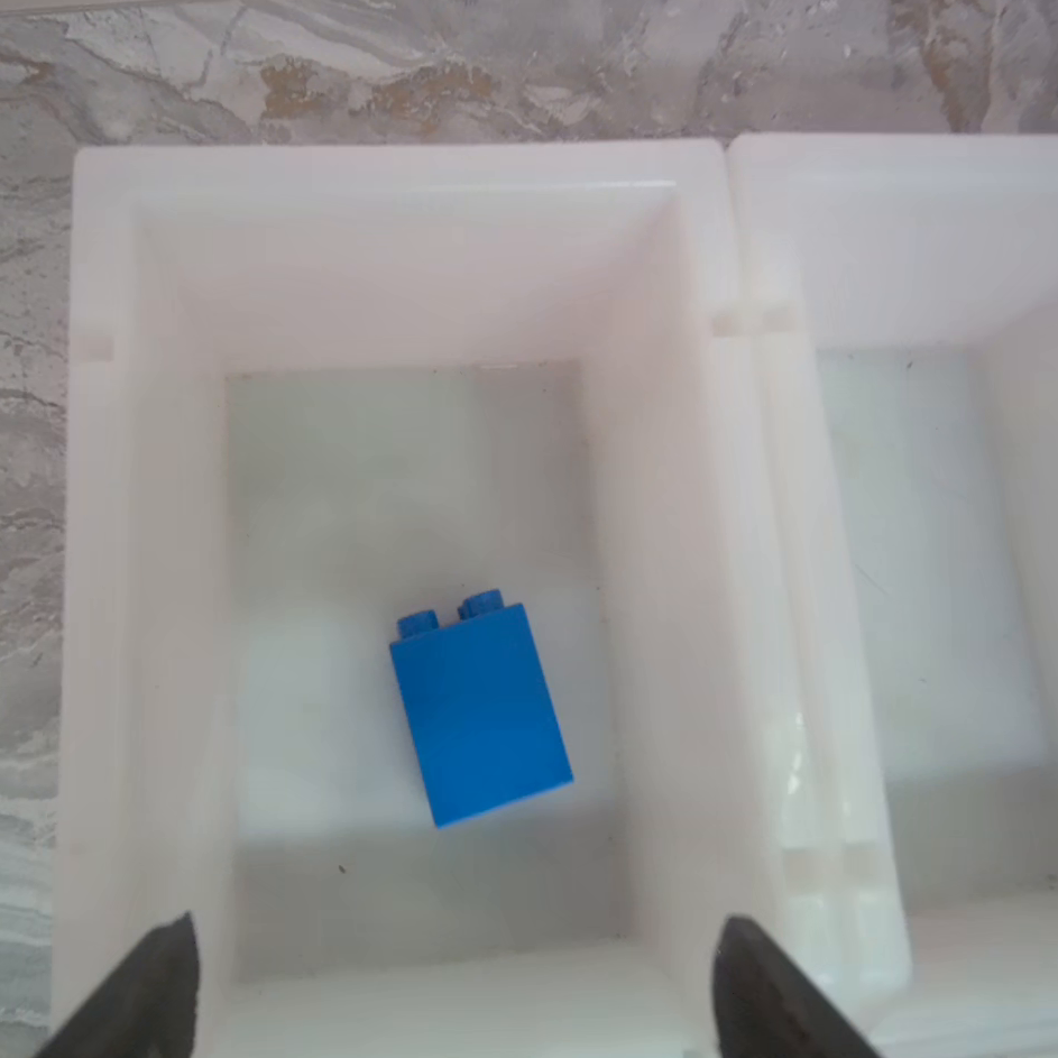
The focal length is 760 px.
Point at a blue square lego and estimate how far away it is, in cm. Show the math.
Pixel: (490, 750)
Edges: (410, 724), (546, 687)
Size in pixels = √((546 − 410)² + (724 − 687)²) = 141 px
True size ≈ 3.1 cm
Distance = focal length × true size / size in pixels = 760 × 3.1 / 141 = 16.7 cm
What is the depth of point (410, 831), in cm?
19.1
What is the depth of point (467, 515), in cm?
20.7
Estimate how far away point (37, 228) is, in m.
0.21
